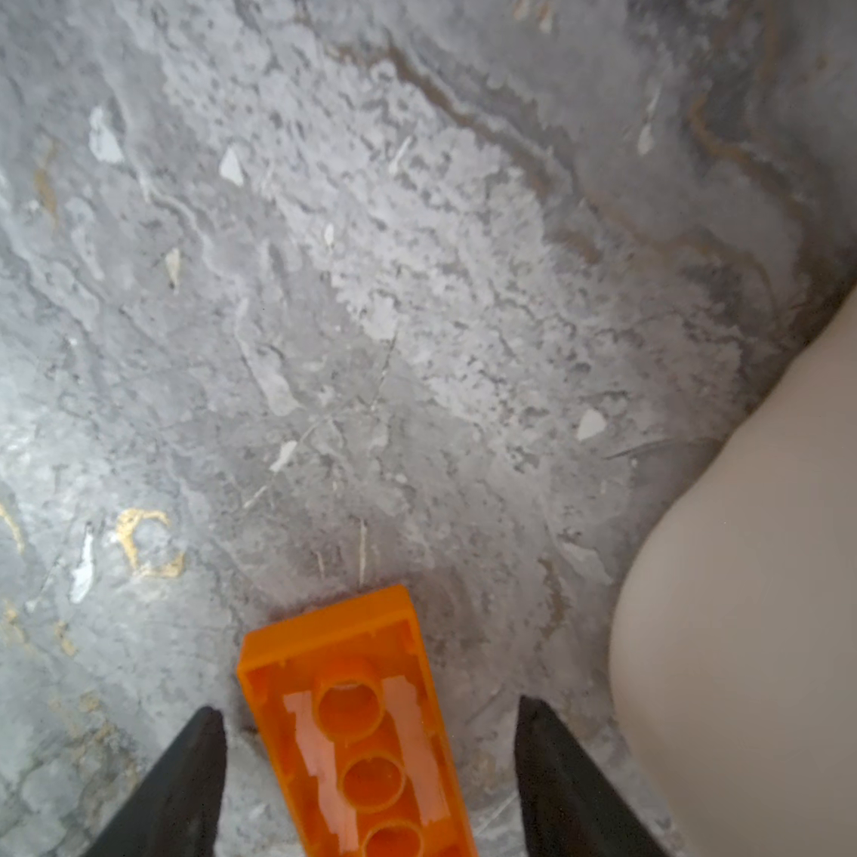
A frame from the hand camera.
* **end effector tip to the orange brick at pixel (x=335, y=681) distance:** 0.5 inches
